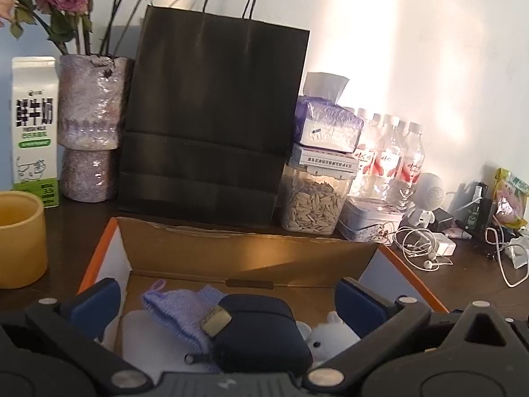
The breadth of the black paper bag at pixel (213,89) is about 25 cm.
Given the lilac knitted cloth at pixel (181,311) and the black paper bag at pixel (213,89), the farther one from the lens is the black paper bag.
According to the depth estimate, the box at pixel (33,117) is 42 cm from the camera.
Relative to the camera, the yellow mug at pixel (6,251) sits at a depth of 28 cm.
